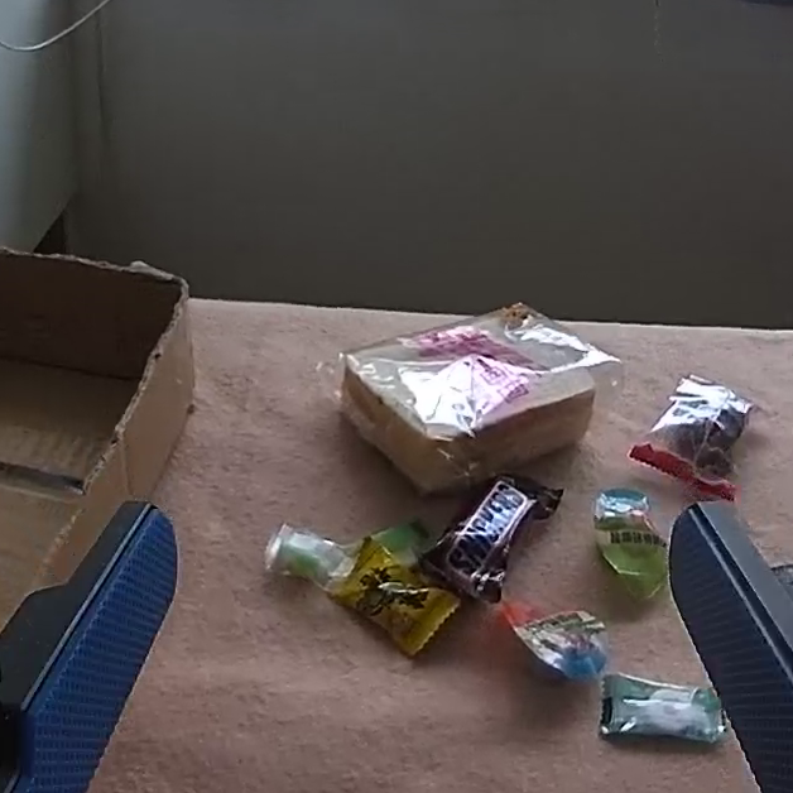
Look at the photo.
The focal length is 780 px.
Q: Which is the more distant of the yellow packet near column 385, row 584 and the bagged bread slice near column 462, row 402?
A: bagged bread slice
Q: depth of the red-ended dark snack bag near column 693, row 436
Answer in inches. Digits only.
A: 14.1
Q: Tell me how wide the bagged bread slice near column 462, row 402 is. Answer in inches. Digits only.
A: 4.9
